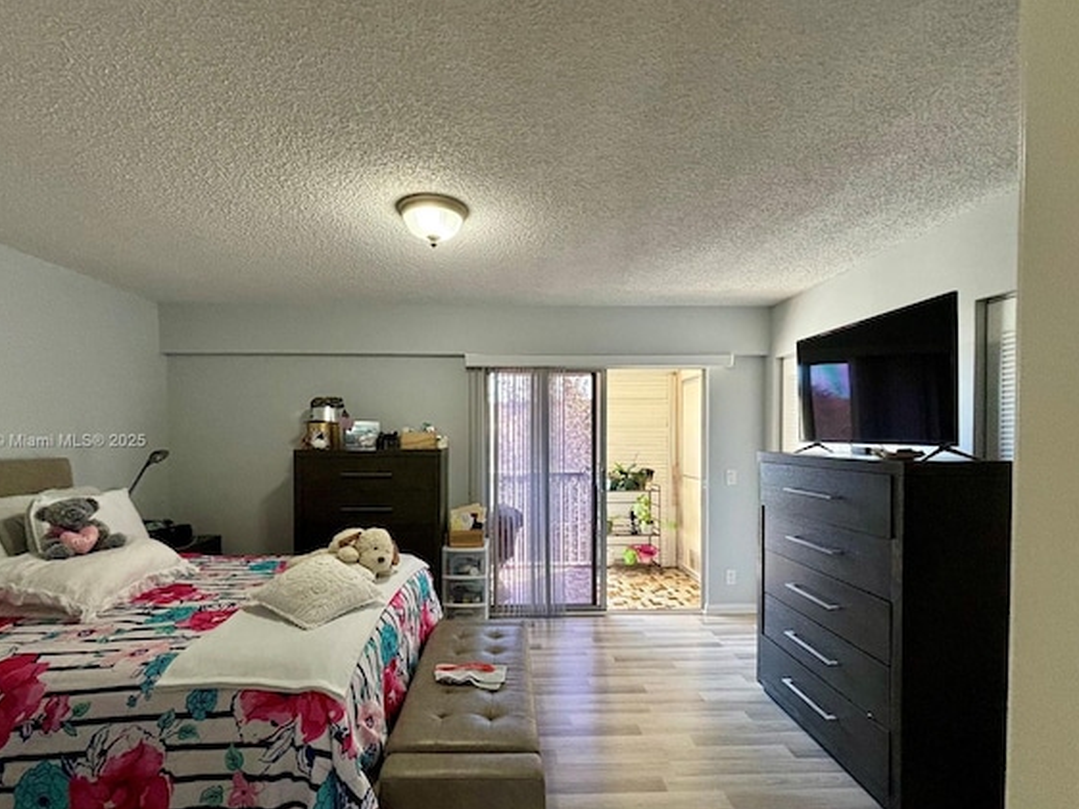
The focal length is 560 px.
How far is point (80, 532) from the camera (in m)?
2.279
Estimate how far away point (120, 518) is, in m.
2.658
